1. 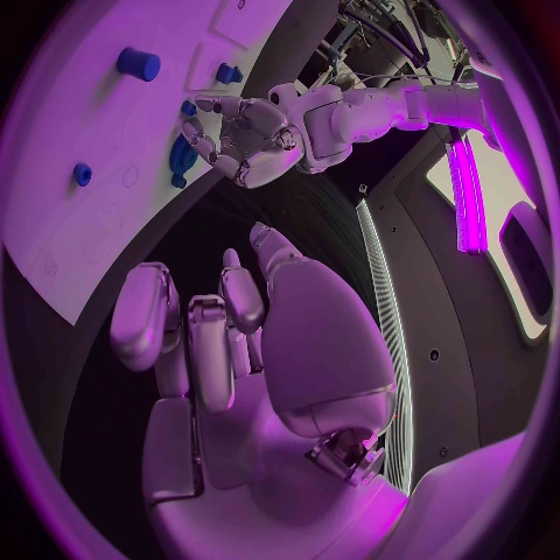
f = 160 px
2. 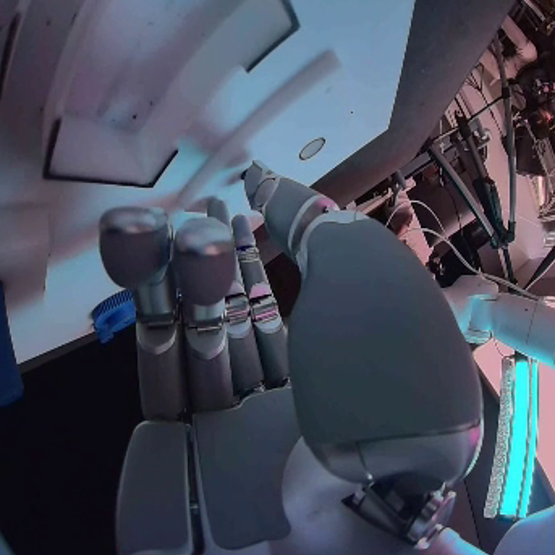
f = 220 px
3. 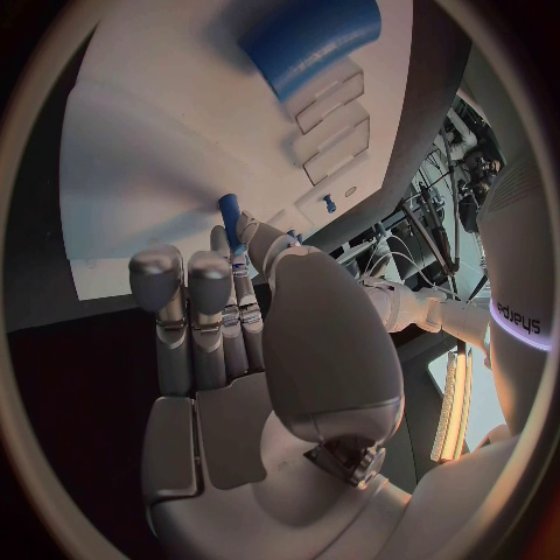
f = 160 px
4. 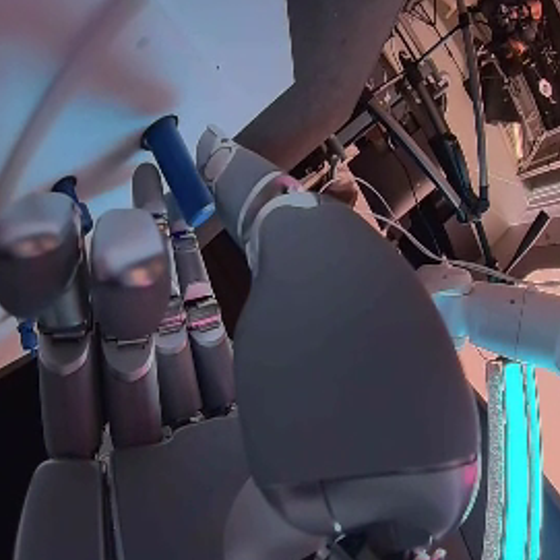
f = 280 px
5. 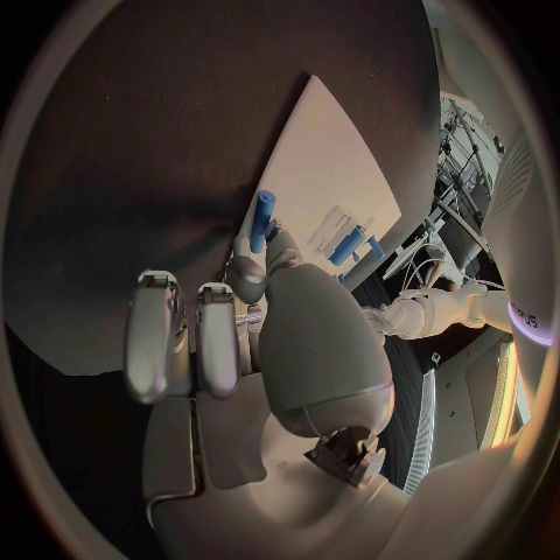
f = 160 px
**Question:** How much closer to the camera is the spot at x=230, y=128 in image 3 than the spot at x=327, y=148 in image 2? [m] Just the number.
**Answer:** 0.09

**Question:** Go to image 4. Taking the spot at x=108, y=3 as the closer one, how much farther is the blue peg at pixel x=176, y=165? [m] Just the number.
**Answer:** 0.06

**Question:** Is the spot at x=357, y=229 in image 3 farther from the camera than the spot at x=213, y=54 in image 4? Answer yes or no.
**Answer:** Yes

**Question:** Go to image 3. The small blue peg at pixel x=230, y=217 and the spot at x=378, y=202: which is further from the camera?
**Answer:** spot at x=378, y=202

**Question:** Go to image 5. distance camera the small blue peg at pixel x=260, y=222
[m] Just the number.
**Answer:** 0.12

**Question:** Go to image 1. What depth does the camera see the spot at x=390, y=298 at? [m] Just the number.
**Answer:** 1.61

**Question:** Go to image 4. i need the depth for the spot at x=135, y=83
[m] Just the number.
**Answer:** 0.09

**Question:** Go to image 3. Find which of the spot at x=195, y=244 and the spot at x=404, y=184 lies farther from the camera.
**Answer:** spot at x=404, y=184

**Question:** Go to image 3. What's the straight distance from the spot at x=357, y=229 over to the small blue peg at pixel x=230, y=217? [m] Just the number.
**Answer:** 0.55

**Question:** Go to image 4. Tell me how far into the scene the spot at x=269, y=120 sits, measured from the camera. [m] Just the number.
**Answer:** 0.24

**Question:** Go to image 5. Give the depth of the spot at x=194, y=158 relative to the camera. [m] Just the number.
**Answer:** 0.08

